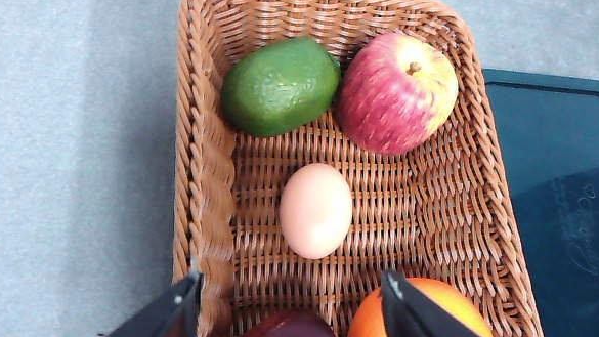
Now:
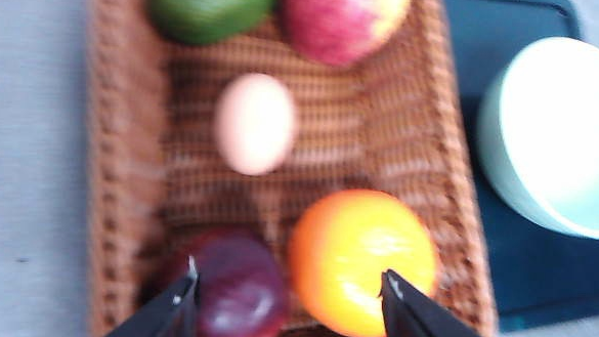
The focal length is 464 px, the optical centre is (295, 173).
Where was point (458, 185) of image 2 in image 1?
[518, 278]
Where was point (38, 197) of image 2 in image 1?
[118, 276]
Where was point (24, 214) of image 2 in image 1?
[104, 292]
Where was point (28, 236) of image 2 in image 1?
[106, 313]
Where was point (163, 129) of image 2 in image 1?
[233, 213]
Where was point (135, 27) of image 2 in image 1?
[213, 124]
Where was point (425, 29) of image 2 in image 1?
[476, 122]
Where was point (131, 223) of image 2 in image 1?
[204, 304]
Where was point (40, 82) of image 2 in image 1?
[126, 171]
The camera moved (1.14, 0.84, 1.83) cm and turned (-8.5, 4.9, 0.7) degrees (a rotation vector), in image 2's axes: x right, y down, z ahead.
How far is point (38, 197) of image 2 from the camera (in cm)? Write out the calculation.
Match in image 1: (118, 276)
Lens distortion: small
Corrected for the turn = (118, 276) rotated by (8.5, -4.9, -0.7) degrees = (76, 210)
Disparity in x = 76 − 38 = 38 px
Pixels from centre = 76 − 295 = -219 px
Depth = (focal length × move right − pixels from centre × move ahead) / disparity = (464 × 1.14 − (-219) × 1.83) / 38 = (528.96 − (-400.77)) / 38 = 929.73 / 38 = 24.5 cm
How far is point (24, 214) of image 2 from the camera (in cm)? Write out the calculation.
Match in image 1: (104, 292)
Lens distortion: small
Corrected for the turn = (104, 292) rotated by (8.5, -4.9, -0.7) degrees = (63, 227)
Disparity in x = 63 − 24 = 39 px
Pixels from centre = 63 − 295 = -232 px
Depth = (focal length × move right − pixels from centre × move ahead) / disparity = (464 × 1.14 − (-232) × 1.83) / 39 = (528.96 − (-424.56)) / 39 = 953.52 / 39 = 24.4 cm
